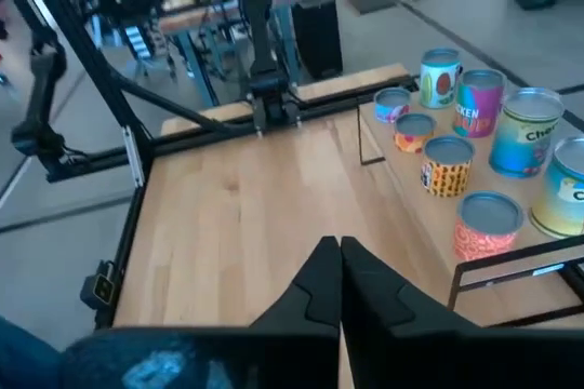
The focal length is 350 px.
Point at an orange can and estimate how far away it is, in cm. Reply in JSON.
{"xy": [415, 124], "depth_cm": 54.6}
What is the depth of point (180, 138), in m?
0.968
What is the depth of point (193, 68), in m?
2.389
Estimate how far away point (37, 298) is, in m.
1.763
